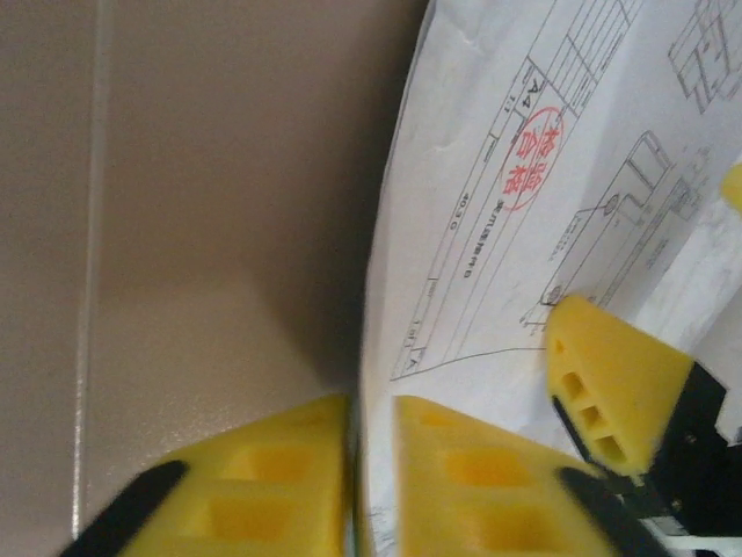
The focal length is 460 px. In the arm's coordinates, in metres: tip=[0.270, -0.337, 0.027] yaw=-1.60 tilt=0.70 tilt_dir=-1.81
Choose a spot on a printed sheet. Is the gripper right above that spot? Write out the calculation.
Printed sheet: pixel (522, 232)
Going straight down, the gripper lands at: (333, 375)
Gap right in the image ≈ 0.062 m
Gap up in the image ≈ 0.016 m
Image right, in the arm's axes = (cos(yaw), sin(yaw)) = (cos(-1.60), sin(-1.60)) = (-0.029, -1.000)
Image up, in the arm's axes = (-sin(yaw), cos(yaw)) = (1.000, -0.029)
Move = gap right × image right + gap up × image up = 0.062 × (-0.029, -1.000) + 0.016 × (1.000, -0.029) = (0.014, -0.062) m
Goal = tip + move = (0.270, -0.337) + (0.014, -0.062) = (0.284, -0.399) m
Distance to move = √(0.014² + (-0.062)²) = 0.064 m
Lined up (within 0.02 m)? 0.064 ≥ 0.02, so no
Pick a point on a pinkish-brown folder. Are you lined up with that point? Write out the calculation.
Pinkish-brown folder: pixel (209, 232)
Going straight down, the gripper lands at: (333, 375)
Gap right in the image ≈ -0.019 m
Gap up in the image ≈ 0.045 m
Image right, in the arm's axes = (cos(yaw), sin(yaw)) = (cos(-1.60), sin(-1.60)) = (-0.029, -1.000)
Image up, in the arm's axes = (-sin(yaw), cos(yaw)) = (1.000, -0.029)
Move = gap right × image right + gap up × image up = -0.019 × (-0.029, -1.000) + 0.045 × (1.000, -0.029) = (0.046, 0.018) m
Goal = tip + move = (0.270, -0.337) + (0.046, 0.018) = (0.316, -0.319) m
Distance to move = √(0.046² + 0.018²) = 0.049 m
Lined up (within 0.02 m)? 0.049 ≥ 0.02, so no
